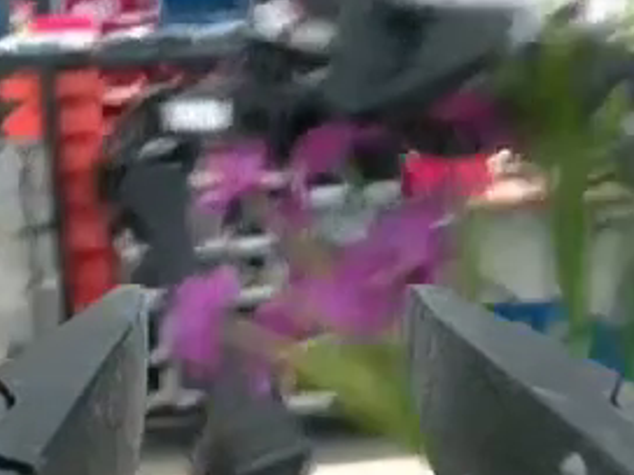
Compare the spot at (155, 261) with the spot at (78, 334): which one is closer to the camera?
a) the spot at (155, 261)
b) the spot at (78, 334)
b
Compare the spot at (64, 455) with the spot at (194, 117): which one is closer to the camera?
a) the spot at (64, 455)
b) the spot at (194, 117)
a
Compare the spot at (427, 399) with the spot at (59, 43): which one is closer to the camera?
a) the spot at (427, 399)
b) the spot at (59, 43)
a
